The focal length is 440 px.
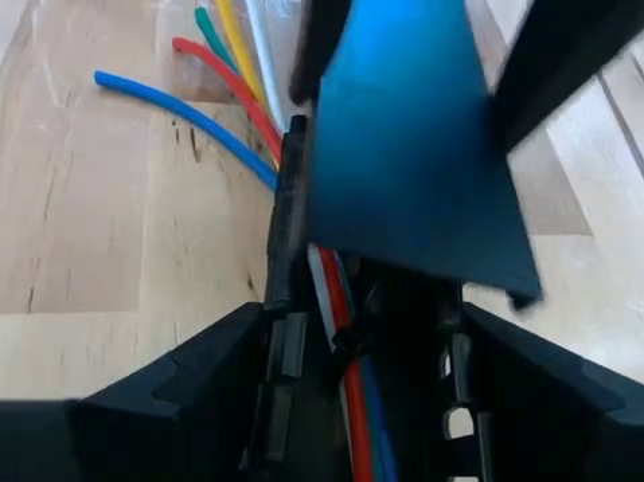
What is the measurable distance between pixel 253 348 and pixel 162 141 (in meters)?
0.095

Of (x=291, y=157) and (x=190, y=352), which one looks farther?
(x=291, y=157)

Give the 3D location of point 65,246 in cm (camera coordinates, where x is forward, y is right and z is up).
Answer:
(12.3, -7.5, -0.2)

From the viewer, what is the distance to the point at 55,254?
0.397 ft

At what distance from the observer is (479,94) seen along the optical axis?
11.8 centimetres

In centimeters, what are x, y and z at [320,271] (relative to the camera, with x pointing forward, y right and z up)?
(10.0, 0.0, -0.7)

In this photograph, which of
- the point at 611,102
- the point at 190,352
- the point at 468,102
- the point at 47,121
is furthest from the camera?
the point at 611,102

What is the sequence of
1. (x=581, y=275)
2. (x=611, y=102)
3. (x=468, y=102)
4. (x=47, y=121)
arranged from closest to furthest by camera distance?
(x=468, y=102), (x=47, y=121), (x=581, y=275), (x=611, y=102)

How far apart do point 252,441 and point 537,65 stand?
0.360 ft

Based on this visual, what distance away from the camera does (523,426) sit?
2.54 inches

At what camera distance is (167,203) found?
0.138 m

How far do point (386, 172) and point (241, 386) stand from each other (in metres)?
0.052

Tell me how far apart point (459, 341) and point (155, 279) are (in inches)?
3.39

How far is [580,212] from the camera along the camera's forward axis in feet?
0.615

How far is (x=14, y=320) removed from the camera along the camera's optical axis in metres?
0.110

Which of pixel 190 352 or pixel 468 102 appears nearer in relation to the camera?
pixel 190 352

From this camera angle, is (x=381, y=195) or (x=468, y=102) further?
(x=468, y=102)

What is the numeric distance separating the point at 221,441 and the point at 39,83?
0.463 feet

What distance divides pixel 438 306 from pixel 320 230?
1.29 inches

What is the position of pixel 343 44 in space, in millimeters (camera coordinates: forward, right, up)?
(113, 5, 51)

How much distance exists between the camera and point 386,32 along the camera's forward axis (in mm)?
121

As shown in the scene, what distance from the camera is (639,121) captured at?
0.230 meters

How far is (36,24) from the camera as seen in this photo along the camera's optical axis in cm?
15.6
